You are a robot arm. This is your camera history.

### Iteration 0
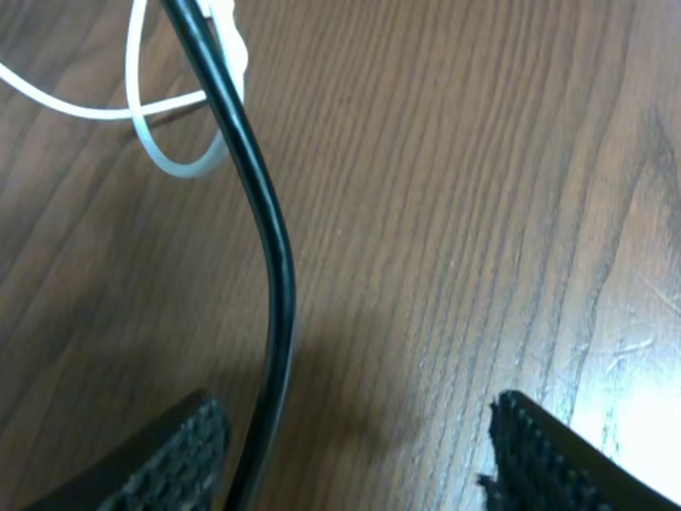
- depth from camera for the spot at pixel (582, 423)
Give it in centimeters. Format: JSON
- {"estimate_cm": 14.1}
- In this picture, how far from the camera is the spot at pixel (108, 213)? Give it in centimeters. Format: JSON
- {"estimate_cm": 17.4}

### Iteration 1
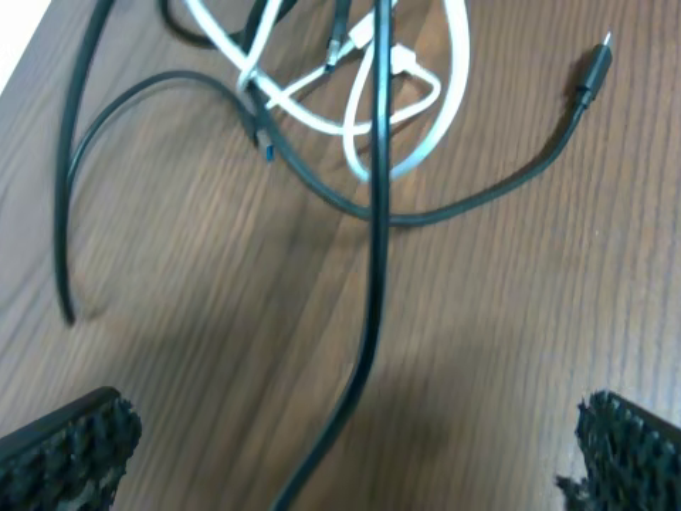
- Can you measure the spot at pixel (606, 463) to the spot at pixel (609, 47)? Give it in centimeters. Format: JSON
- {"estimate_cm": 18.8}
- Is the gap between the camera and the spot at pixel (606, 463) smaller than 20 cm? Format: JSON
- {"estimate": true}
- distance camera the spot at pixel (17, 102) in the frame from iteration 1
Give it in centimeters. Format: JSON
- {"estimate_cm": 35.6}
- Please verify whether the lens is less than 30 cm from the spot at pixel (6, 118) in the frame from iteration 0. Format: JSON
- {"estimate": true}

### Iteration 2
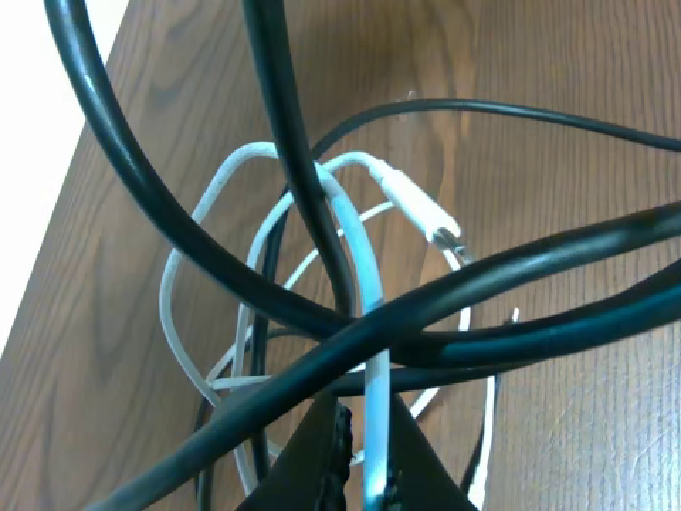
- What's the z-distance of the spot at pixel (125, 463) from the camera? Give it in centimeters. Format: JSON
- {"estimate_cm": 31.8}
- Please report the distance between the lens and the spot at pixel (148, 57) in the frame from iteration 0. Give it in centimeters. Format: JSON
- {"estimate_cm": 19.0}
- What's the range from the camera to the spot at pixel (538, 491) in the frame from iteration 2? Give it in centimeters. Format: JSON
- {"estimate_cm": 23.7}
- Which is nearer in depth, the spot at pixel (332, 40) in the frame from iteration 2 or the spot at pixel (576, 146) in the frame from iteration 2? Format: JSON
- {"estimate": "spot at pixel (576, 146) in the frame from iteration 2"}
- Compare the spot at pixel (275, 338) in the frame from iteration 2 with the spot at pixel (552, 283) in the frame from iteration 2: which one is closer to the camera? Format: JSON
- {"estimate": "spot at pixel (552, 283) in the frame from iteration 2"}
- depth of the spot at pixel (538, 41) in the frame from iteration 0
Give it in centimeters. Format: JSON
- {"estimate_cm": 17.7}
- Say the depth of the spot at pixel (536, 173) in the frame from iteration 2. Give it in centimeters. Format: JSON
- {"estimate_cm": 28.8}
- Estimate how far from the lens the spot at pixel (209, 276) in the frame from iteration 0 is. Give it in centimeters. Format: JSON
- {"estimate_cm": 16.5}
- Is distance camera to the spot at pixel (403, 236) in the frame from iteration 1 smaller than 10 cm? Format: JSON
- {"estimate": false}
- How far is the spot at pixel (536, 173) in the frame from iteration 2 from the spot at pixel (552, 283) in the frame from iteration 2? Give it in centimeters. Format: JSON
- {"estimate_cm": 7.2}
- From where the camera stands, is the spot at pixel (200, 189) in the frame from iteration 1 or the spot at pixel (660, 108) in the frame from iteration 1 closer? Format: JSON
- {"estimate": "spot at pixel (660, 108) in the frame from iteration 1"}
